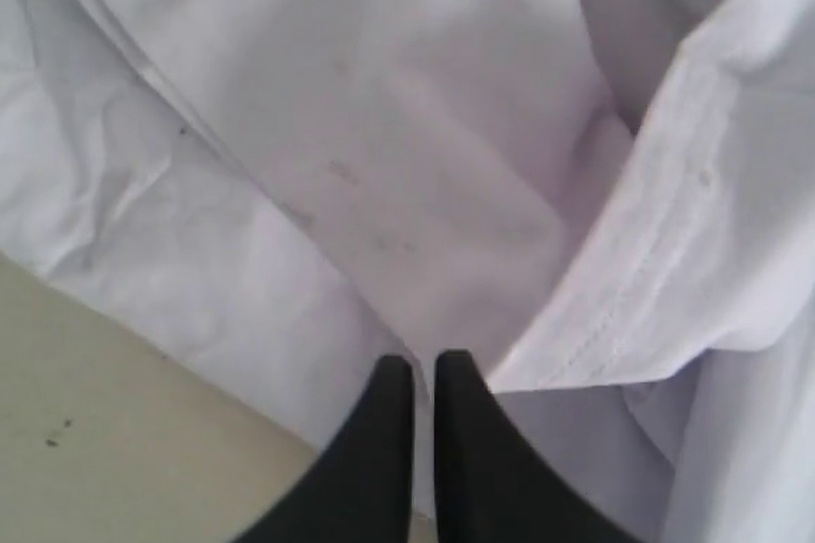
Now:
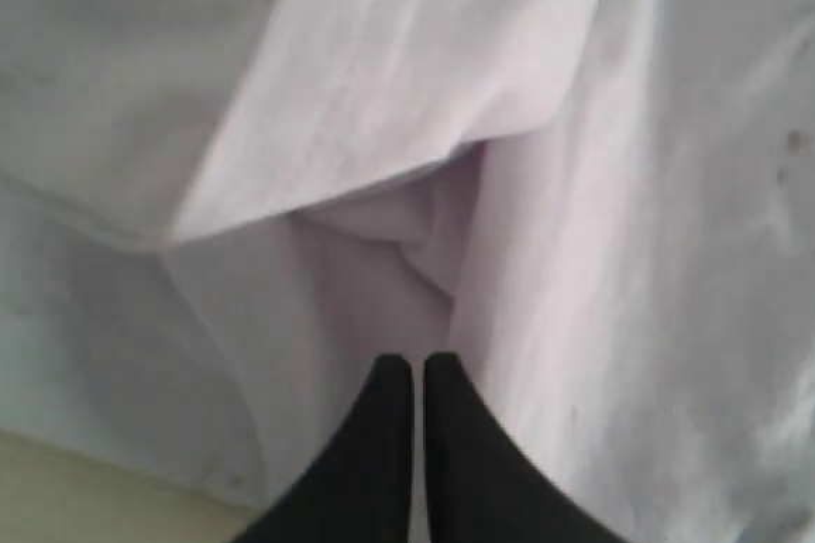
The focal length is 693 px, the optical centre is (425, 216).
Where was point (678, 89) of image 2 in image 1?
out of view
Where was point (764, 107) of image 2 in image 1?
out of view
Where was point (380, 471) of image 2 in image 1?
on the gripper
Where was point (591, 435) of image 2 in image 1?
out of view
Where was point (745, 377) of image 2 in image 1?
out of view
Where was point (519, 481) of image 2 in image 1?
on the gripper
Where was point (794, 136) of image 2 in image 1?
out of view
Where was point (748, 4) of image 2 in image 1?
out of view
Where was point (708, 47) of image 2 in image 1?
out of view
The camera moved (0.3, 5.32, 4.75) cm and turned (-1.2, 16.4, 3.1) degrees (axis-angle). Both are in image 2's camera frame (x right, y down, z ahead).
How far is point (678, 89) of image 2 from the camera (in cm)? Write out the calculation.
In image 1: out of view, so can't triangulate
Depth ≈ 19.2 cm
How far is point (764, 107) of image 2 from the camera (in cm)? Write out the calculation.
In image 1: out of view, so can't triangulate
Depth ≈ 19.8 cm
